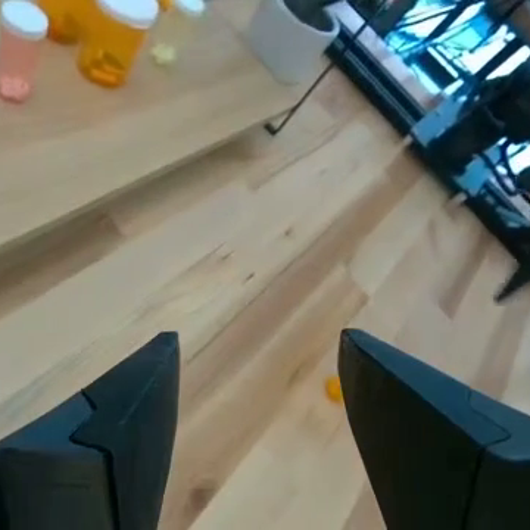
Which way would a fan aimed from the small pinkish bottle at pixel <22, 37> at the small orange bottle at pixel <111, 30> push the air, left or right as seen by the camera? right
Once the photo is flipped top to bottom, which side of the frame holds the small pinkish bottle at pixel <22, 37>, left or right? left
If you were aiming the camera, would you swing it right or left to put the small orange bottle at pixel <111, 30> dead centre? left
